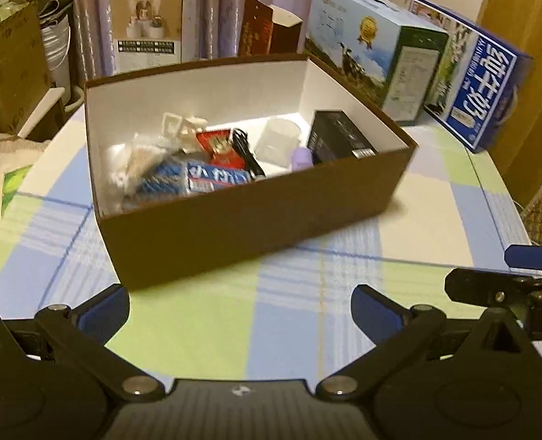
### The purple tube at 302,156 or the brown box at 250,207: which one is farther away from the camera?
the purple tube

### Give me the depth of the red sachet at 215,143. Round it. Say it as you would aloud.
forty-five centimetres

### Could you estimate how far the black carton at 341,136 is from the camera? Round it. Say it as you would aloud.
forty-one centimetres

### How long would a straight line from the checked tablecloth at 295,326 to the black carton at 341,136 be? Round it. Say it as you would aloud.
twenty-three centimetres

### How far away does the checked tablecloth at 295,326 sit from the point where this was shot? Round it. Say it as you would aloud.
thirty-three centimetres

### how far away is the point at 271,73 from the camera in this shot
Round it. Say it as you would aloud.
forty-nine centimetres

